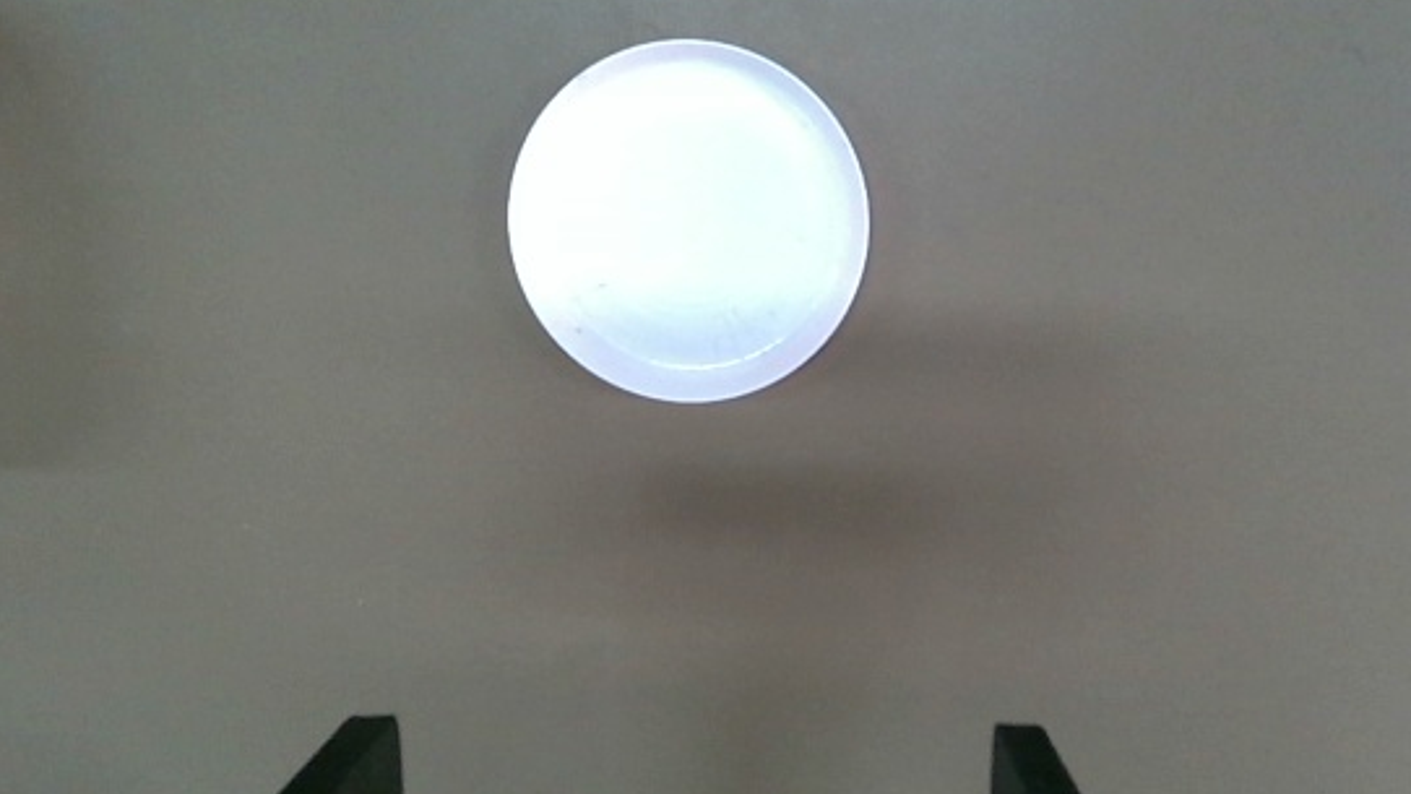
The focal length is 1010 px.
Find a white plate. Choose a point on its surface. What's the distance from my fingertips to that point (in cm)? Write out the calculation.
Where the fingertips would meet: at (705, 748), depth ≈ 16.4 cm
White plate: at (688, 219), depth ≈ 52.8 cm
Ahead = object depth - fingertip depth = 52.8 - 16.4 = 36.4 cm
Right of the fingertips ≈ -3.3 cm
Down from the fingertips ≈ -14.4 cm
Total distance = √(ahead² + right² + down²) = √(36.4² + (-3.3)² + (-14.4)²) = 39.3 cm
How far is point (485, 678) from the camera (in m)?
0.602
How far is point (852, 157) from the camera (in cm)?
50.6
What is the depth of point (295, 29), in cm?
51.3
